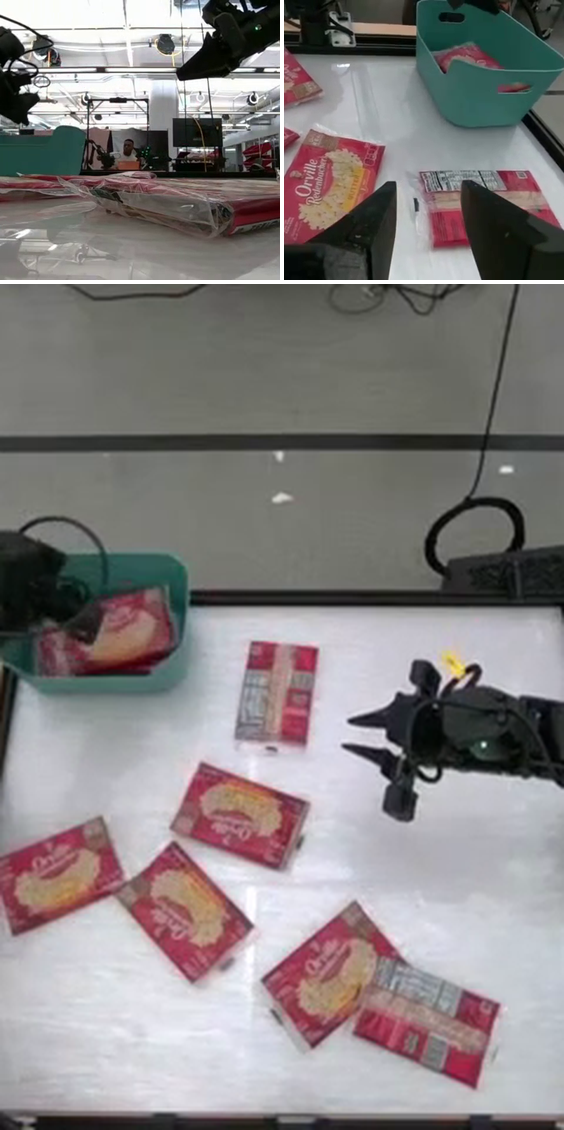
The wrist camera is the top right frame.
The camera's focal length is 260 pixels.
gap between jaw tips and the print-side-up bag at (450, 222)? 19.7 centimetres
